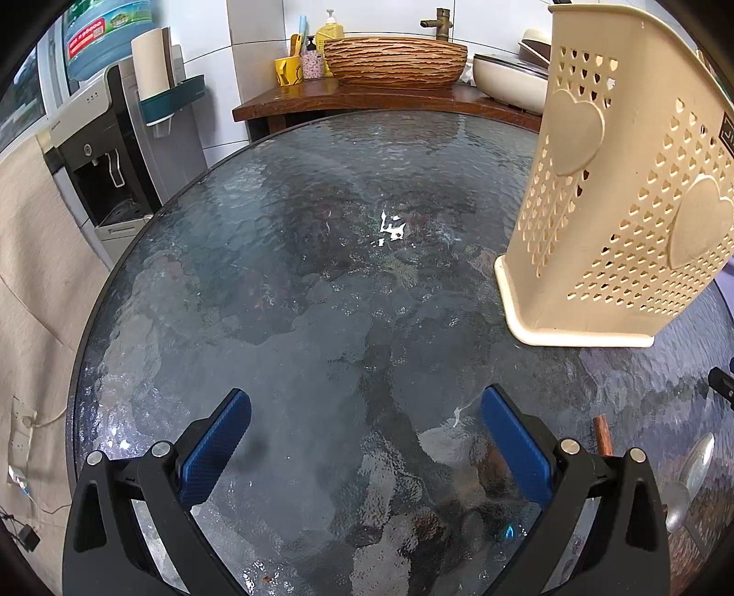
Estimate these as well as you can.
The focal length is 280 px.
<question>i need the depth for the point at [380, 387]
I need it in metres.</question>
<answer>0.119 m.</answer>
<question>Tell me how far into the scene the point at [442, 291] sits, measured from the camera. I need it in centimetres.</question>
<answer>15.0 cm.</answer>
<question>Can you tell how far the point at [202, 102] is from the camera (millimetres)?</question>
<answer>521 mm.</answer>
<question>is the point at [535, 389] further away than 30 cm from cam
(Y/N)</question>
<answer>N.</answer>
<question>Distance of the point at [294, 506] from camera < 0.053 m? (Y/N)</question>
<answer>N.</answer>
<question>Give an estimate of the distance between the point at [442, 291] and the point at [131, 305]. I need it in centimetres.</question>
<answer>21.0 cm.</answer>
